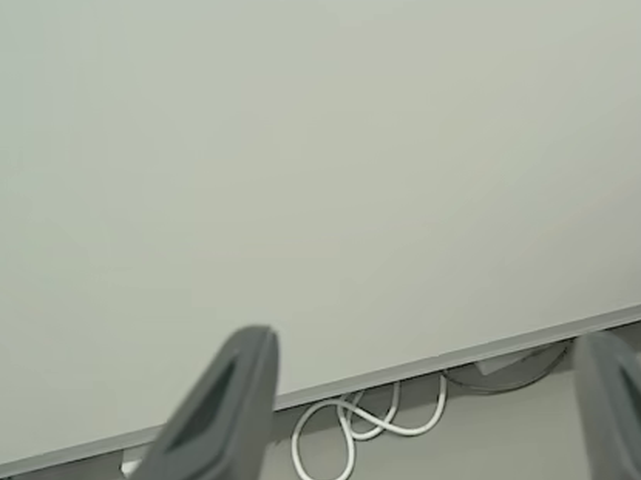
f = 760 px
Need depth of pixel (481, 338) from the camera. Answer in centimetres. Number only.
84

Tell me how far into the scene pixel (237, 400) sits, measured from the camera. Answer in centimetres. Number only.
9

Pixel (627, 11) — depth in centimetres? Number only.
66

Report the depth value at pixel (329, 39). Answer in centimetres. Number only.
71

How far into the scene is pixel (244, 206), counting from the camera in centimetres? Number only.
80

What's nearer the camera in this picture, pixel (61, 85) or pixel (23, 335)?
pixel (61, 85)

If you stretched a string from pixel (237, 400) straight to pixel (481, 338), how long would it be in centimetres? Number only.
77

